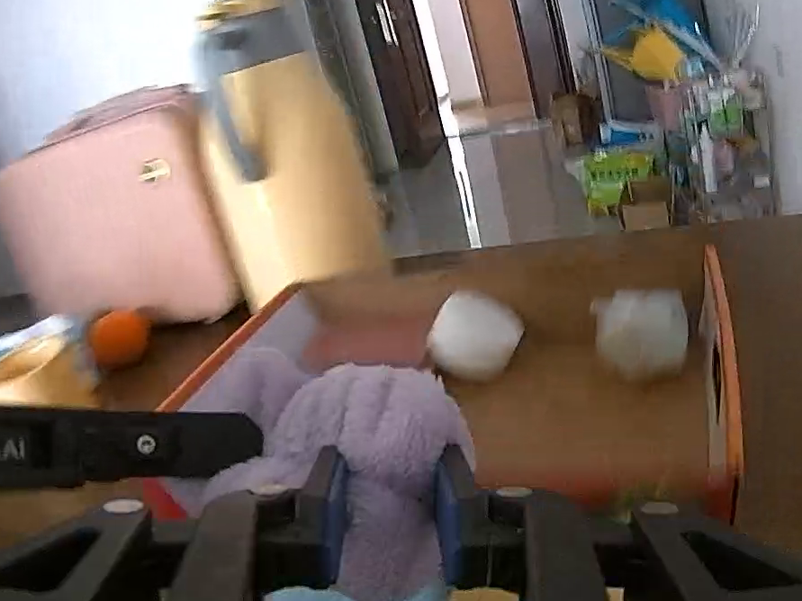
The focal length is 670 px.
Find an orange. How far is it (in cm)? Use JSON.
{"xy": [119, 335], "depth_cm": 65.6}
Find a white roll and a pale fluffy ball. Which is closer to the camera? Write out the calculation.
White roll: pixel (474, 339), depth: about 46.0 cm
Pale fluffy ball: pixel (645, 335), depth: about 40.7 cm
Comparison: 40.7 < 46.0
Closer to the camera: pale fluffy ball
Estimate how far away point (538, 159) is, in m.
3.926
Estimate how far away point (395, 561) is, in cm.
14.5
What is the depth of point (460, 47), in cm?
487.2
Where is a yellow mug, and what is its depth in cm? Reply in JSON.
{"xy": [33, 375], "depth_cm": 51.5}
